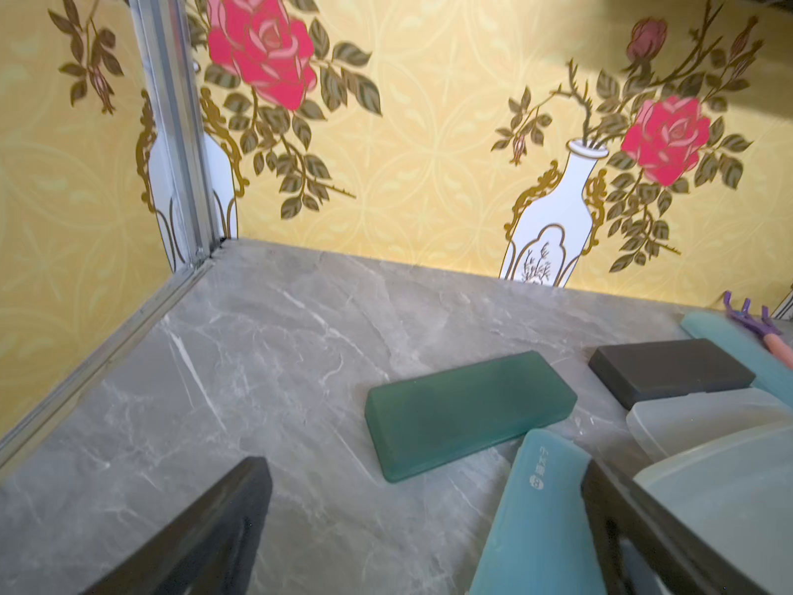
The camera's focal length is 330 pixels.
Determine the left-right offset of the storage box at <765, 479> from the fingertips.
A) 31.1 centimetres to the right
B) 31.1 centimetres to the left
A

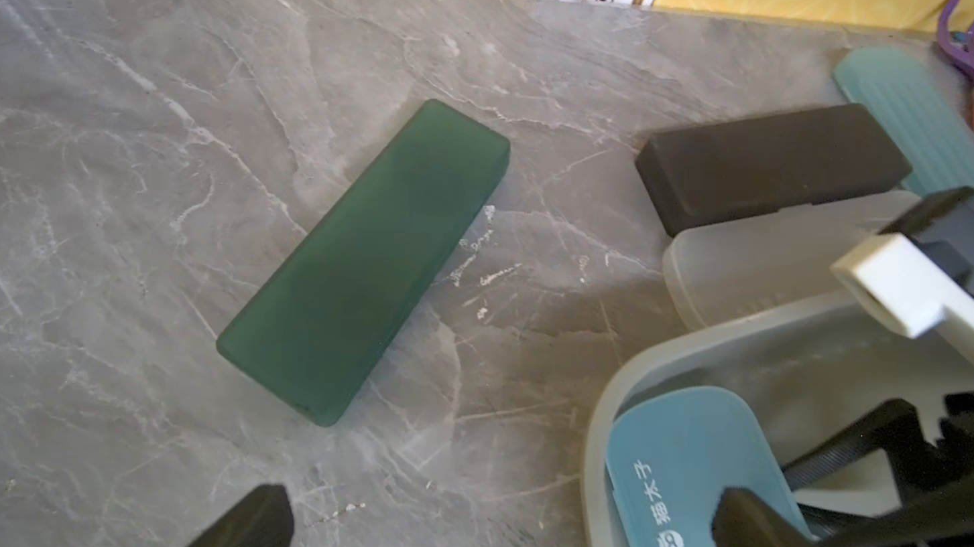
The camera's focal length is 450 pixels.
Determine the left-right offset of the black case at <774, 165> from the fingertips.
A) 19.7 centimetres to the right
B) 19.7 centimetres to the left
A

